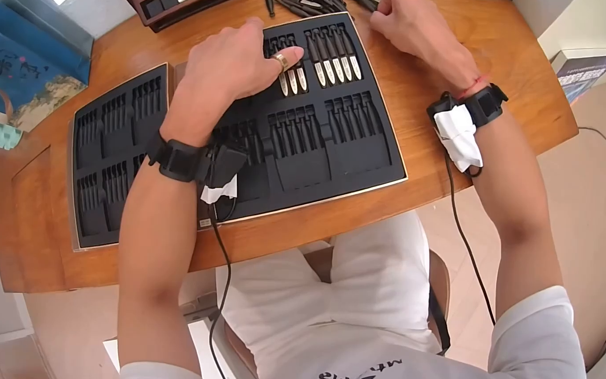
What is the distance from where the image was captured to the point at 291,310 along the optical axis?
0.47 m

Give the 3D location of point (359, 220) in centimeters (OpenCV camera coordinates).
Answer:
(6.5, 3.7, 30.8)

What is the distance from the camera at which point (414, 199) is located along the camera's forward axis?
306mm

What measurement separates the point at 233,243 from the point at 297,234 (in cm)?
8.0

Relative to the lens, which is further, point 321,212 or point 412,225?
point 412,225

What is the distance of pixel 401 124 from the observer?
0.31 metres

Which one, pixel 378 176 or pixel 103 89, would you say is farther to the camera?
pixel 103 89

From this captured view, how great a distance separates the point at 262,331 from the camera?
1.558 ft

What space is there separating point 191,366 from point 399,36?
43.1cm

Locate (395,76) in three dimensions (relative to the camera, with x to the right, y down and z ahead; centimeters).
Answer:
(12.2, -14.6, 31.9)

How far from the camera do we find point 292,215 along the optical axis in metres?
0.31

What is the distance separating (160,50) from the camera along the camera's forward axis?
1.201 feet

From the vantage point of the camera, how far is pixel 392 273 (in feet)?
1.52

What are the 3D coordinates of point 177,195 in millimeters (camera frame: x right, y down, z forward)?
(-117, 7, 235)

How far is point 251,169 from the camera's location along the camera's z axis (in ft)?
1.02

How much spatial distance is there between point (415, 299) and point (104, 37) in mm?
839

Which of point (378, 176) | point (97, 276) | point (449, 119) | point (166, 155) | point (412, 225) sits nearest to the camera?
point (166, 155)

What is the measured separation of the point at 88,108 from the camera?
34.7 cm

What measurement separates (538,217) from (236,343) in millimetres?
633

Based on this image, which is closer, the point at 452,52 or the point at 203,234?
the point at 452,52

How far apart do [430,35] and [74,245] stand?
617 mm

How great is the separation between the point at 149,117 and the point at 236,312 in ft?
1.33

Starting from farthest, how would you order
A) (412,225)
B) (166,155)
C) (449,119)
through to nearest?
(412,225) → (449,119) → (166,155)
